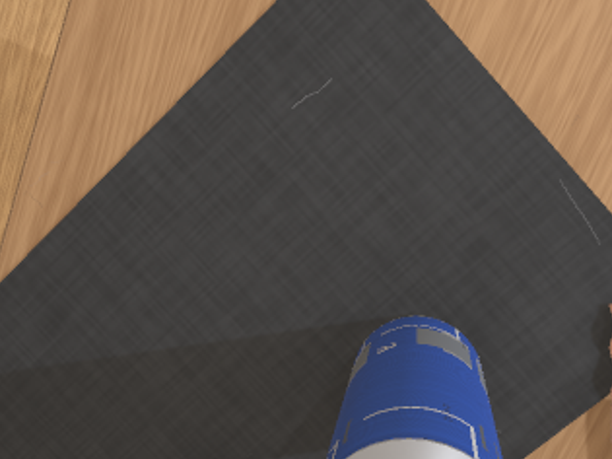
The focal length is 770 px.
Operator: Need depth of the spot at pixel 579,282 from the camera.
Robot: about 303 mm
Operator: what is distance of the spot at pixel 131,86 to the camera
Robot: about 322 mm
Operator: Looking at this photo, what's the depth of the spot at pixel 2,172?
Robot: about 1312 mm
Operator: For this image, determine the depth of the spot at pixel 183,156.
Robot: about 321 mm
